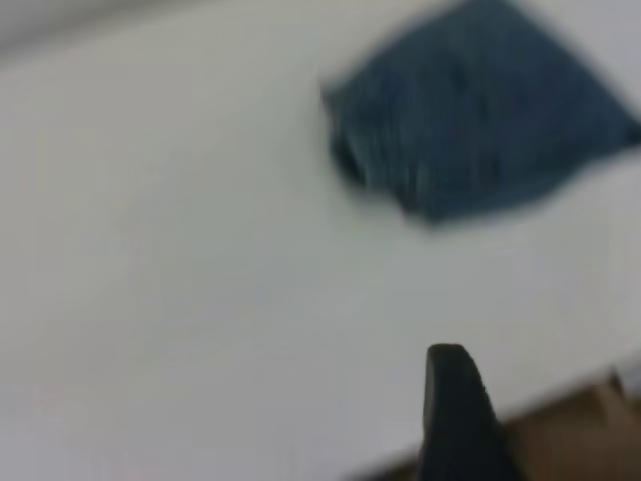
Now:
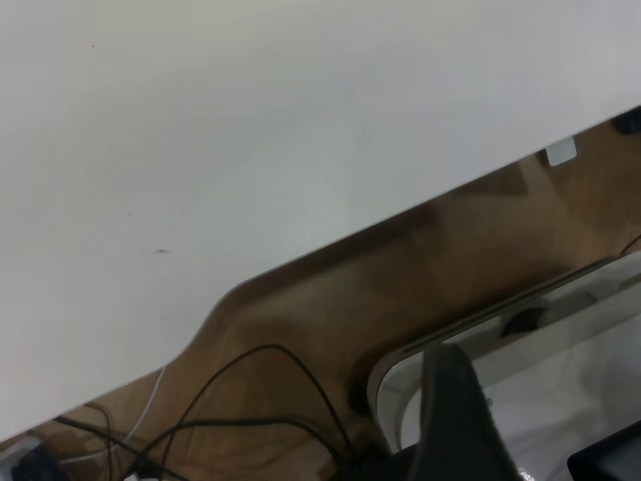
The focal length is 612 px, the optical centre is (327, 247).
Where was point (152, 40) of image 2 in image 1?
[307, 343]
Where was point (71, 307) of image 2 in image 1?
out of view
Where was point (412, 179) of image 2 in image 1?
hidden
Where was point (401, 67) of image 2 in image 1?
[483, 364]
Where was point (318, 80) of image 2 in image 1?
[423, 372]
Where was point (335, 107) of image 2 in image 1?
hidden
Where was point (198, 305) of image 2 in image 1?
out of view
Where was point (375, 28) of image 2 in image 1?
[462, 336]
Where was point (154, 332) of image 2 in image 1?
out of view
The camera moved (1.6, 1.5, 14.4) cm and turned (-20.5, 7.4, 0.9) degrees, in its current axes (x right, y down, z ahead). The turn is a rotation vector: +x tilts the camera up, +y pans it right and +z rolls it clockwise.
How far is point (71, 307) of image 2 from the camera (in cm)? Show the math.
Match in image 1: out of view, so can't triangulate
Depth by eye: about 32.0 cm
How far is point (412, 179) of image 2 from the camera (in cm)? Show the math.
Match in image 1: hidden, so can't triangulate
Depth by eye: about 33.3 cm
